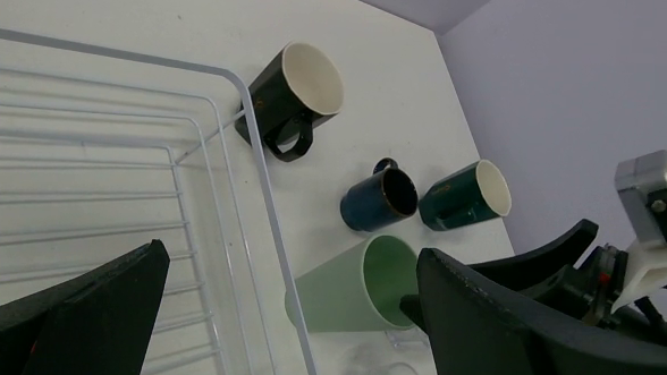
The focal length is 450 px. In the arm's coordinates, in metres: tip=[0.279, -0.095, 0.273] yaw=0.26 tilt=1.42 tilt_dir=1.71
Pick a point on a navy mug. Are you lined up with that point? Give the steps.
Navy mug: pixel (383, 199)
Where the gripper would land if lowered straight down: (85, 353)
Offset right in the image ≈ 0.255 m
Offset up in the image ≈ 0.188 m
Image right, in the arm's axes = (cos(yaw), sin(yaw)) = (cos(0.26), sin(0.26)) = (0.966, 0.257)
Image up, in the arm's axes = (-sin(yaw), cos(yaw)) = (-0.257, 0.966)
Move = offset right * image right + offset up * image up = 0.255 * (0.966, 0.257) + 0.188 * (-0.257, 0.966) = (0.198, 0.247) m
New position = tip + move = (0.279, -0.095) + (0.198, 0.247) = (0.477, 0.152) m
Length of the move = sqrt(0.198^2 + 0.247^2) = 0.317 m
Lined up (within 0.02 m)? 0.317 >= 0.02, so no
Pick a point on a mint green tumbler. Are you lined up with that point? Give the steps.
Mint green tumbler: pixel (353, 292)
Where the gripper would land if lowered straight down: (85, 353)
Offset right in the image ≈ 0.172 m
Offset up in the image ≈ 0.057 m
Image right, in the arm's axes = (cos(yaw), sin(yaw)) = (cos(0.26), sin(0.26)) = (0.966, 0.257)
Image up, in the arm's axes = (-sin(yaw), cos(yaw)) = (-0.257, 0.966)
Move = offset right * image right + offset up * image up = 0.172 * (0.966, 0.257) + 0.057 * (-0.257, 0.966) = (0.152, 0.099) m
New position = tip + move = (0.279, -0.095) + (0.152, 0.099) = (0.431, 0.004) m
Length of the move = sqrt(0.152^2 + 0.099^2) = 0.181 m
Lined up (within 0.02 m)? 0.181 >= 0.02, so no
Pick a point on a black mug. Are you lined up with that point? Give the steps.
Black mug: pixel (295, 94)
Where the gripper would land if lowered straight down: (85, 353)
Offset right in the image ≈ 0.102 m
Offset up in the image ≈ 0.231 m
Image right, in the arm's axes = (cos(yaw), sin(yaw)) = (cos(0.26), sin(0.26)) = (0.966, 0.257)
Image up, in the arm's axes = (-sin(yaw), cos(yaw)) = (-0.257, 0.966)
Move = offset right * image right + offset up * image up = 0.102 * (0.966, 0.257) + 0.231 * (-0.257, 0.966) = (0.039, 0.249) m
New position = tip + move = (0.279, -0.095) + (0.039, 0.249) = (0.318, 0.154) m
Length of the move = sqrt(0.039^2 + 0.249^2) = 0.252 m
Lined up (within 0.02 m)? 0.252 >= 0.02, so no
